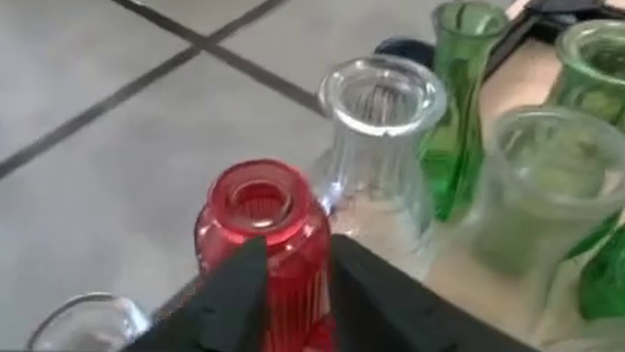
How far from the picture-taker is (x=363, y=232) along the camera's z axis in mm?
233

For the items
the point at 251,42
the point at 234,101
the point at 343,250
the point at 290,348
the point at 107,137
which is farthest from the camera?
the point at 251,42

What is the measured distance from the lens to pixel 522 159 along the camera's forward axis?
170 millimetres

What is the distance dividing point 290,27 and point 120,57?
2.449 feet

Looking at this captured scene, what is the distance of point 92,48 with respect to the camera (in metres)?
2.039

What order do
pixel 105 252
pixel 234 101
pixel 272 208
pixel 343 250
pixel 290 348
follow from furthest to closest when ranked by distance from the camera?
pixel 234 101 → pixel 105 252 → pixel 290 348 → pixel 272 208 → pixel 343 250

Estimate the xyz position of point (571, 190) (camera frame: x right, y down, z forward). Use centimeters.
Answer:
(8.3, 0.5, 16.6)

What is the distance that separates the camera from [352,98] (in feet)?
0.648

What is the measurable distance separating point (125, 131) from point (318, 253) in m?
1.681

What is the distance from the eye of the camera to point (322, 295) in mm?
178

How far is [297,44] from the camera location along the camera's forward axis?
206.4 cm

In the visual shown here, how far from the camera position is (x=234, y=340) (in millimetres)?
60

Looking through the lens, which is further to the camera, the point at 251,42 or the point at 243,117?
the point at 251,42

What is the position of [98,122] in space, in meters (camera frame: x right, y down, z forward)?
(-0.795, -0.200, 1.722)

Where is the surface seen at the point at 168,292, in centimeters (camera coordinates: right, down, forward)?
(-39.2, 31.8, 128.4)

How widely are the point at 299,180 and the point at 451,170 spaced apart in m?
0.156

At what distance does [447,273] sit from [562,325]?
0.063 meters

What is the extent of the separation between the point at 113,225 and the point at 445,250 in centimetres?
132.2

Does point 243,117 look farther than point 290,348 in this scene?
Yes

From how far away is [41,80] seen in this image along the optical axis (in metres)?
1.889

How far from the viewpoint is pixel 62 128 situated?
5.578 feet

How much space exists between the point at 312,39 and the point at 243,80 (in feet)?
1.285

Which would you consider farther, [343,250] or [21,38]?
[21,38]
